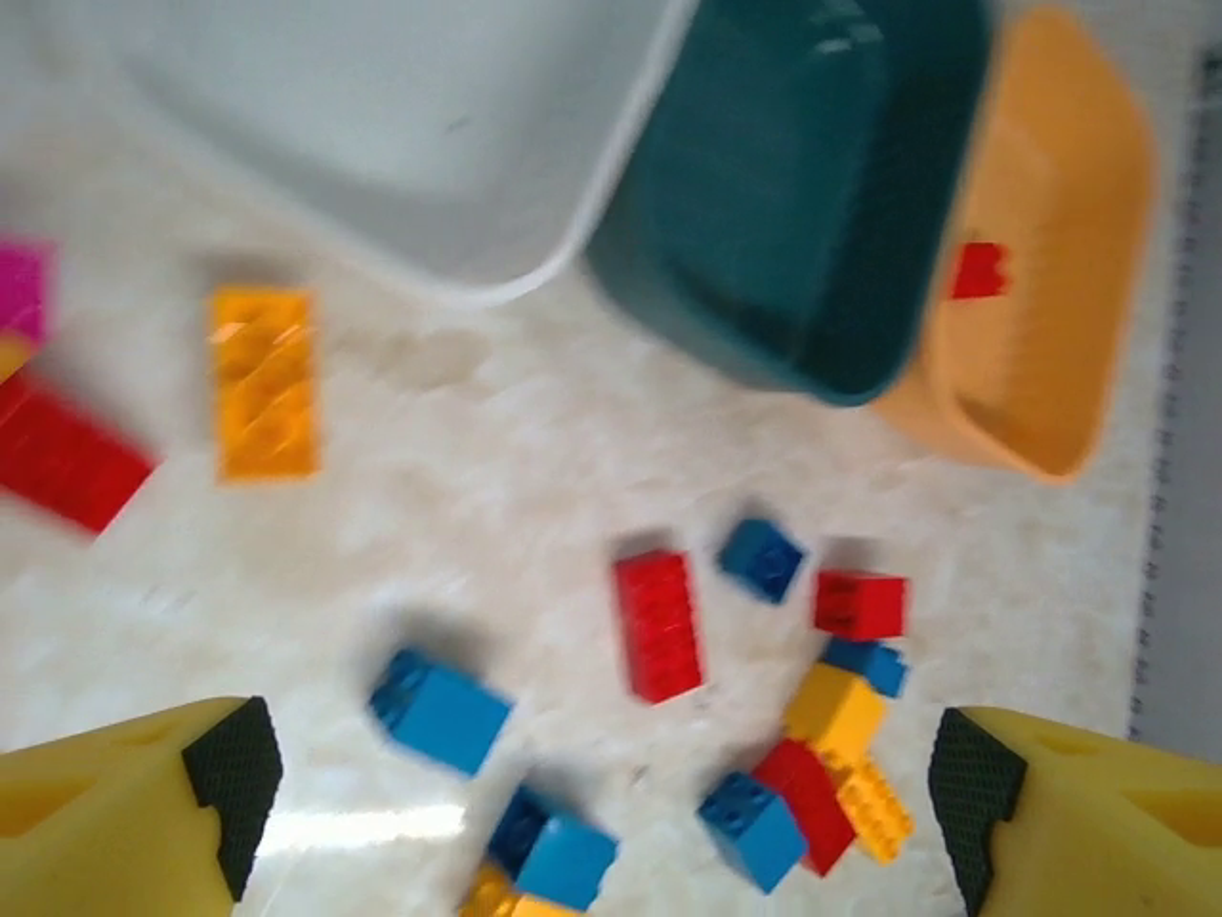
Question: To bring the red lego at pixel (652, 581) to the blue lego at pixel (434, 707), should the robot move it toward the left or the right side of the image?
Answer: left

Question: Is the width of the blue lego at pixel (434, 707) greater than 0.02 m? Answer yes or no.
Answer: Yes

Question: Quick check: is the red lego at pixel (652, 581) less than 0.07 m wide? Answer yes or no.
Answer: Yes

